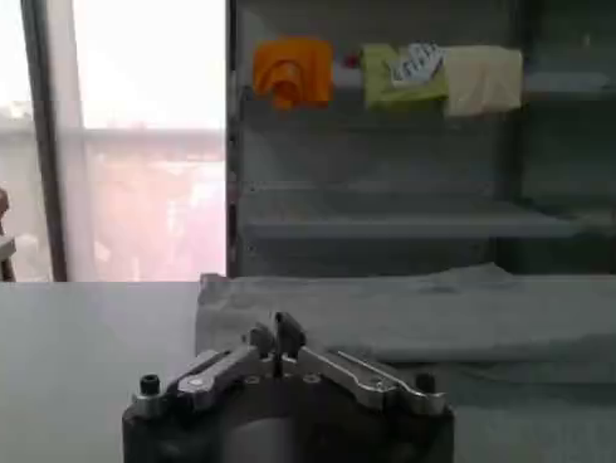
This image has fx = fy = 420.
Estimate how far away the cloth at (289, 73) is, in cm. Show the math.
Physical span: about 17.9 cm
Edges: (253, 73), (331, 73)
Span in the image = 331 - 253 = 78 px
Distance from the camera = focal length * physical span / span in the image = 420 * 17.9 / 78 = 96.4 cm
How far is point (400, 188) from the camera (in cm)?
141.8
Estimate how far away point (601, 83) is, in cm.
102.1
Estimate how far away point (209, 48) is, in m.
1.463
